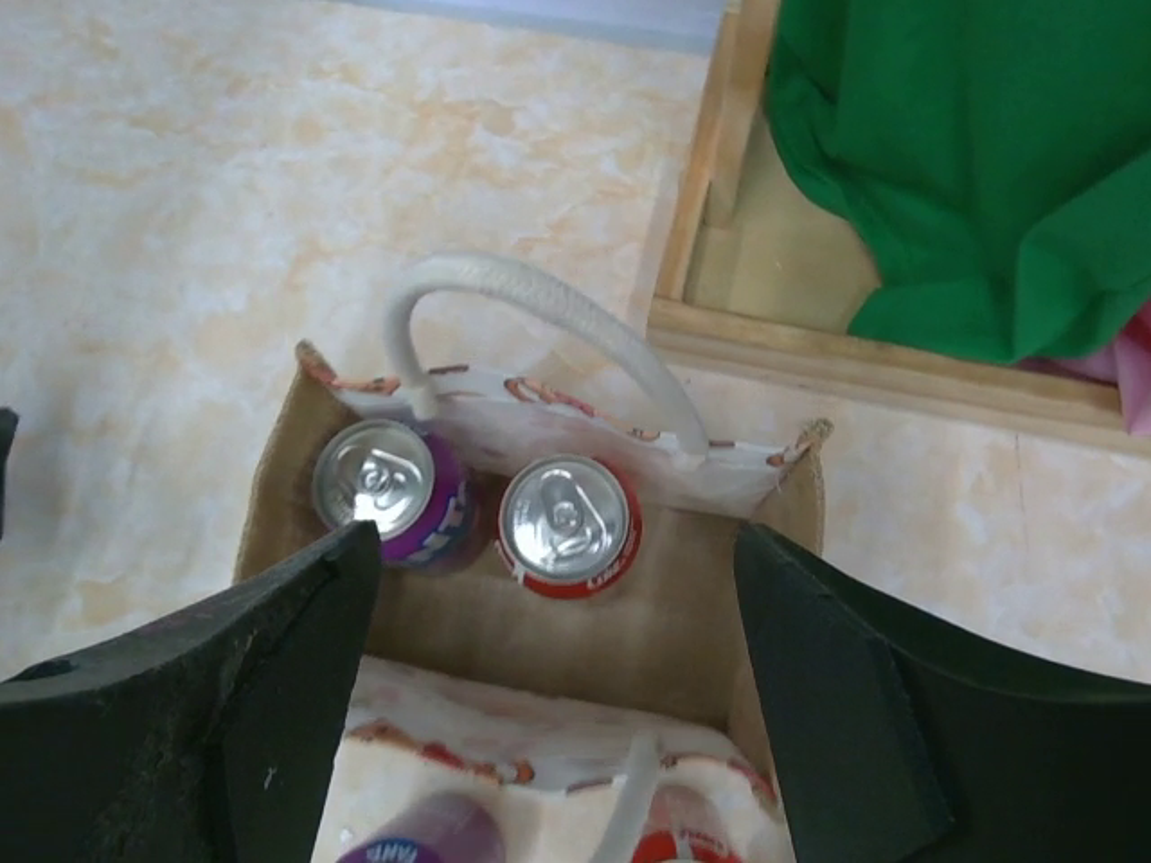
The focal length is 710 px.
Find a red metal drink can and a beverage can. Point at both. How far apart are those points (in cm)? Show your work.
Red metal drink can: pixel (569, 529), depth ≈ 29.2 cm
Beverage can: pixel (686, 831), depth ≈ 27.4 cm
Difference across the image ≈ 12.5 cm
Depth difference = 29.2 - 27.4 = 1.8 cm
Distance = √(difference across the image² + depth difference²) = √(12.5² + 1.8²) = 12.6 cm
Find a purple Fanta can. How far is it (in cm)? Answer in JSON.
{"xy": [445, 827], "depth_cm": 31.5}
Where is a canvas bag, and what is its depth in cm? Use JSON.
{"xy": [653, 651], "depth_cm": 38.4}
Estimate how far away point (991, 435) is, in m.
0.406
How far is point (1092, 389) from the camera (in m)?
0.356
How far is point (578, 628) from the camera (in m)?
0.390
